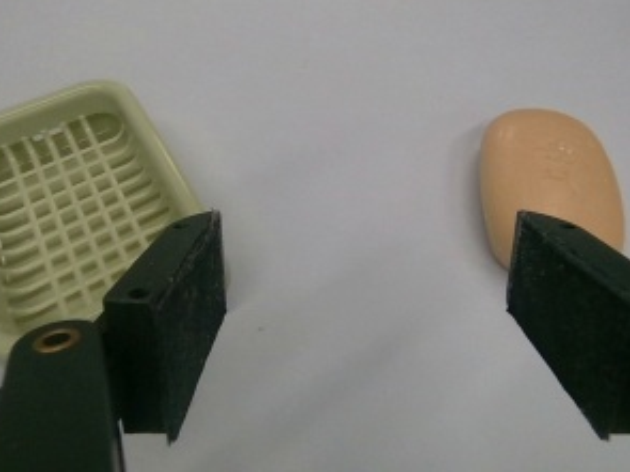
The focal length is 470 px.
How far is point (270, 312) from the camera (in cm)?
18.4
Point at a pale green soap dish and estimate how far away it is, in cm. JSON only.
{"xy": [63, 189], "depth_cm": 20.6}
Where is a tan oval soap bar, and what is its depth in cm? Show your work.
Pixel: (545, 174)
Opposite edges: (482, 192), (611, 173)
Size in pixels = sqrt((611 - 482)**2 + (192 - 173)**2) = 130 px
Actual size ~ 5.5 cm
Depth = focal length * actual size / size in pixels = 470 * 5.5 / 130 = 19.9 cm
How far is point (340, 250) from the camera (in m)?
0.200
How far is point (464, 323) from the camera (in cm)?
18.1
